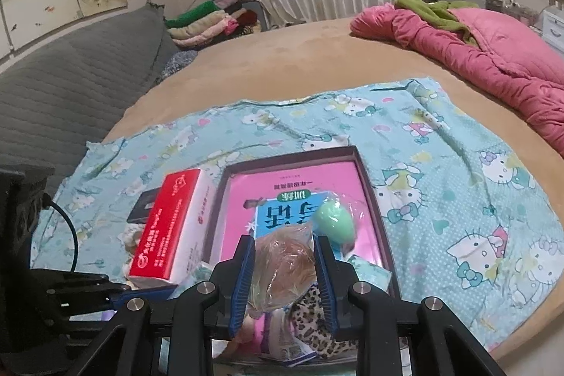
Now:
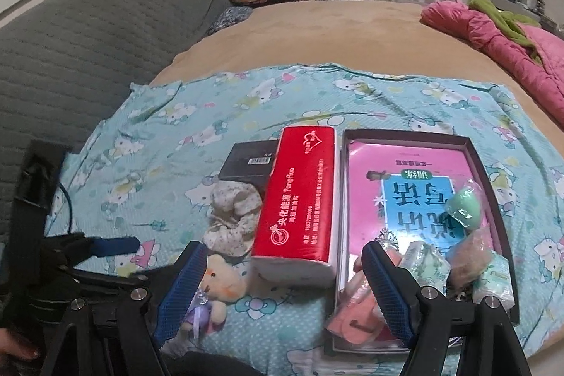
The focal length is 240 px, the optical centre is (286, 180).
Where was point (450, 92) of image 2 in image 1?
[357, 101]
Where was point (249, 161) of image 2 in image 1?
[146, 206]
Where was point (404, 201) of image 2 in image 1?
[275, 223]
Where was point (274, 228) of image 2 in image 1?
[140, 255]
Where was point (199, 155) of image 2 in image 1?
[129, 204]
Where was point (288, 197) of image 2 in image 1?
[153, 232]
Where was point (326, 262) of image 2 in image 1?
[167, 279]
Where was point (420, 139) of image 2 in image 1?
[304, 159]
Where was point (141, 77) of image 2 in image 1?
[96, 135]
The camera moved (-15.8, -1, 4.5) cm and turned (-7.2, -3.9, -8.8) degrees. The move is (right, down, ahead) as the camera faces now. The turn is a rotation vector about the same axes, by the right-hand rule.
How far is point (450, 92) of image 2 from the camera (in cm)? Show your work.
Match in image 1: (357, 101)
Lens distortion: too large to triangulate
Depth by eye ≈ 44.4 cm
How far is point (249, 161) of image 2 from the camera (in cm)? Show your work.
Match in image 1: (146, 206)
Lens distortion: too large to triangulate
Depth by eye ≈ 31.4 cm
